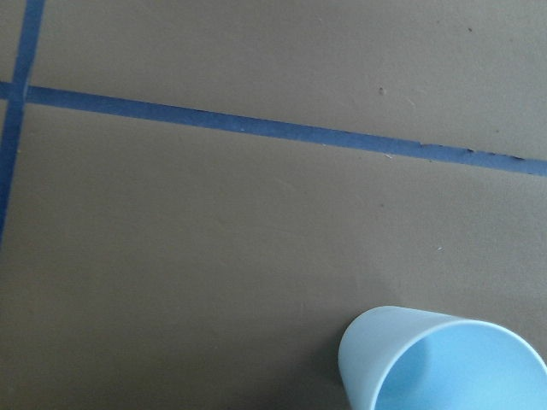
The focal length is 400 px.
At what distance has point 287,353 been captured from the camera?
0.746ft

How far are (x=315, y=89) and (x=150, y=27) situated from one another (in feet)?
0.337

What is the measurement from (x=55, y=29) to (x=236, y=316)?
7.62 inches

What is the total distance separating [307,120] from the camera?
237 mm

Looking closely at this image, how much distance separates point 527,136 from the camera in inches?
9.84

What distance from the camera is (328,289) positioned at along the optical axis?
23.2 cm

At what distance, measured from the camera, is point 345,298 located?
0.763 ft

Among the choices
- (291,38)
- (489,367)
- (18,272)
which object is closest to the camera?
(489,367)

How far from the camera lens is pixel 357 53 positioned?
243 millimetres

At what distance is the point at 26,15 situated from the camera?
0.737ft

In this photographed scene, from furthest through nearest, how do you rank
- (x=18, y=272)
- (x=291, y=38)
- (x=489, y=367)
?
(x=291, y=38)
(x=18, y=272)
(x=489, y=367)

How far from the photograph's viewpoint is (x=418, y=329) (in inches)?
6.50

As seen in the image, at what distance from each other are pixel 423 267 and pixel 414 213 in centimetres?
3.3

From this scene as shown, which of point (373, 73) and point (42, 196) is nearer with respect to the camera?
point (42, 196)

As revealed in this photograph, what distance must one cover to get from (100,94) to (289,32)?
0.116 m

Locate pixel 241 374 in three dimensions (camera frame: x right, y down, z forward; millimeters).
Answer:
(-18, 94, 224)

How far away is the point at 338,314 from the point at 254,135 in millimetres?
116

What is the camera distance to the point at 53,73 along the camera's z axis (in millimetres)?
224

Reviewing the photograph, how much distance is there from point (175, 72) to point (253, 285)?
0.432ft

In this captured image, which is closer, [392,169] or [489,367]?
[489,367]

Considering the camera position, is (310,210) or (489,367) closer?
(489,367)

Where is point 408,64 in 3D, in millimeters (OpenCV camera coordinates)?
(83, -88, 246)

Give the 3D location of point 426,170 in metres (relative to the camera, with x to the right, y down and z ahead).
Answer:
(0.093, -0.023, 0.242)
